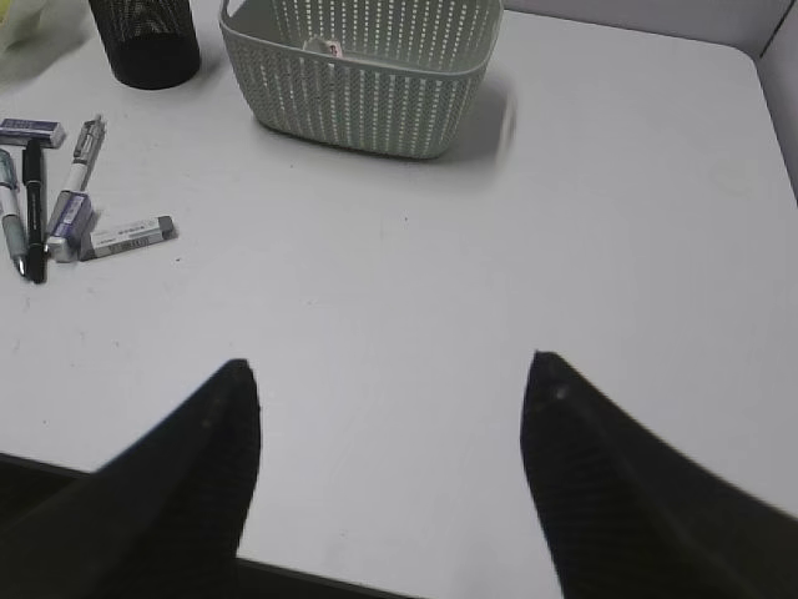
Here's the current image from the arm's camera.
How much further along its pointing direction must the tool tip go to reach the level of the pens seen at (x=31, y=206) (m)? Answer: 0.329 m.
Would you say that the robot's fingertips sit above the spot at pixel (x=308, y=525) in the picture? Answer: Yes.
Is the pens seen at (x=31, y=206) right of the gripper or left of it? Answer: Left.
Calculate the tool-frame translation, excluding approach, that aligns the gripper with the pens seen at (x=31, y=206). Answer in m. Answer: 0.253 m left / 0.063 m down.
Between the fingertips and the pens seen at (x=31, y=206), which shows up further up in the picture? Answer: The pens seen at (x=31, y=206).
